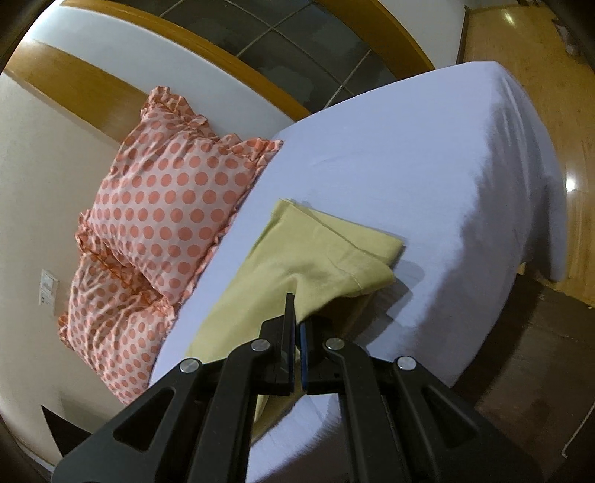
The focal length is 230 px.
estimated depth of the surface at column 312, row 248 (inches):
6.9
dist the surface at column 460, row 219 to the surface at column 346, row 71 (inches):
55.2
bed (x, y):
column 409, row 148
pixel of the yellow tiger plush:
yellow tiger plush not found
